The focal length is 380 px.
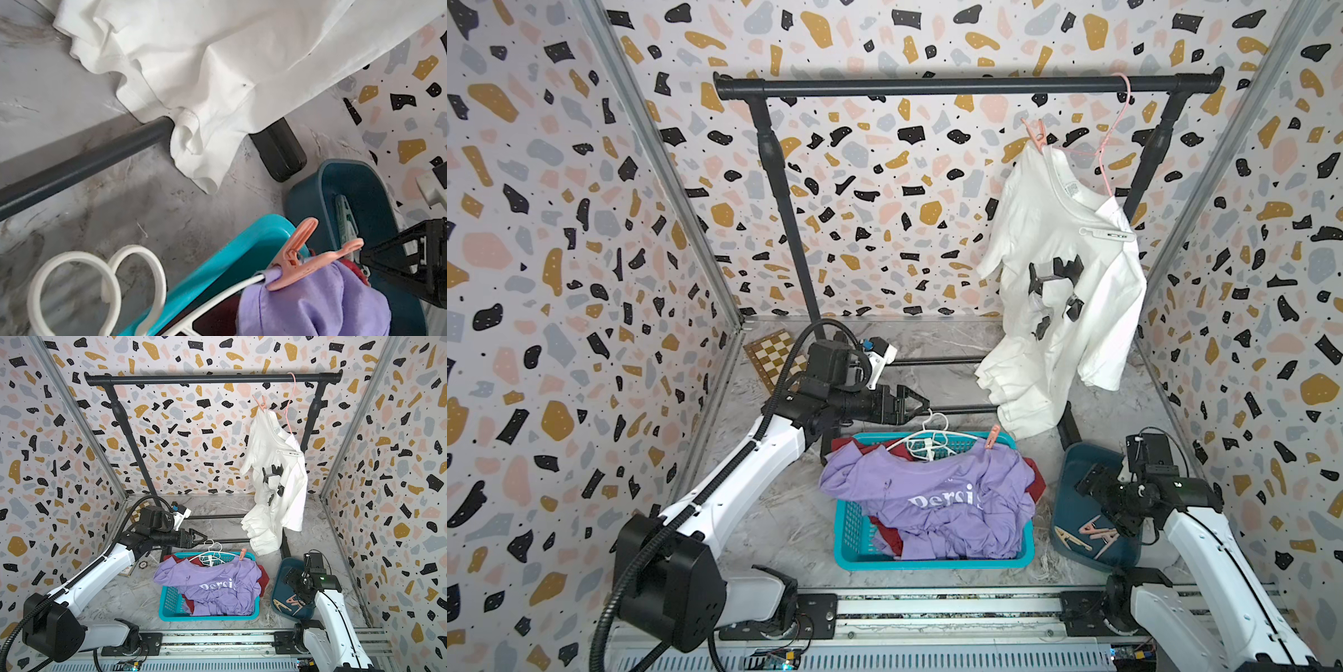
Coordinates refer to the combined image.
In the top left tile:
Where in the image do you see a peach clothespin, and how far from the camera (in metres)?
(293, 263), 0.265 metres

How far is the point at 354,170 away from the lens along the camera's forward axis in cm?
53.1

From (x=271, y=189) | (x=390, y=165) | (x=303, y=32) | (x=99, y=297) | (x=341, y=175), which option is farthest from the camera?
(x=390, y=165)

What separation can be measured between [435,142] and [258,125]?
41.2 centimetres

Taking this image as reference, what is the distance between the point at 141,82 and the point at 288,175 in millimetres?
207

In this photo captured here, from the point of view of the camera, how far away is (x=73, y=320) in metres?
0.282

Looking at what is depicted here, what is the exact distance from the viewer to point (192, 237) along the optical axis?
379 millimetres

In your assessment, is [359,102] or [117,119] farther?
[359,102]

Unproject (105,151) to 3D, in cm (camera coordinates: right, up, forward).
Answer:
(-9.7, 1.1, 31.9)

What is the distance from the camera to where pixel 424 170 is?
70.7 cm

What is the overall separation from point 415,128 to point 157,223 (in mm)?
542

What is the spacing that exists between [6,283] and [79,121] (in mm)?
142

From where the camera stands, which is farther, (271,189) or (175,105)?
(271,189)

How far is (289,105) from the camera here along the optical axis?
1.355 feet

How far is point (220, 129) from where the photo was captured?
420 millimetres

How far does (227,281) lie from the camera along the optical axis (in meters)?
0.296

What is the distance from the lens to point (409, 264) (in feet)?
1.383

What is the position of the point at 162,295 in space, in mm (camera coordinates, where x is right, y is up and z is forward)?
(-34, -68, 212)
